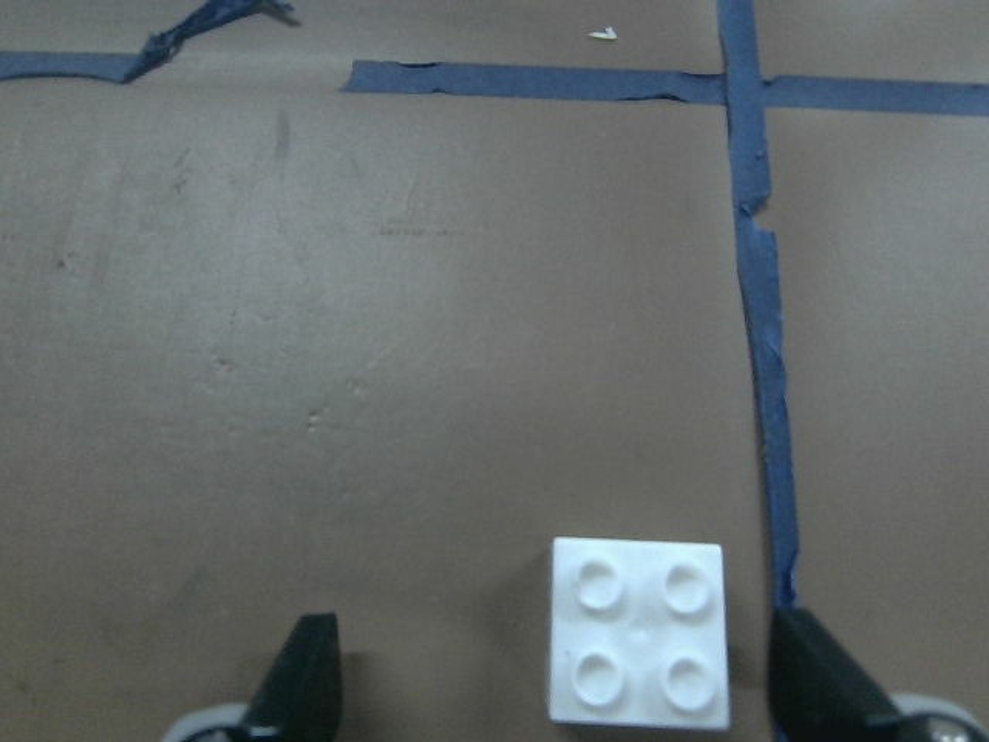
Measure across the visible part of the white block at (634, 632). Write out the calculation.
Actual span ≈ 3.1 cm
Edge pixels: (552, 630), (725, 636)
Span in the image = √((725 - 552)² + (636 - 630)²) = 173 px
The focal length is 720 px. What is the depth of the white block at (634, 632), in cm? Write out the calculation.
Depth = focal length · actual span / span in the image = 720 · 3.1 / 173 = 12.9 cm
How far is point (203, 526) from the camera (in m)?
0.16
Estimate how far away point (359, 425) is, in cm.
16.3
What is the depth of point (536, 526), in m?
0.16
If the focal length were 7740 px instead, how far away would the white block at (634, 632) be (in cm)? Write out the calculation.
Depth = focal length · actual span / span in the image = 7740 · 3.1 / 173 = 138.7 cm
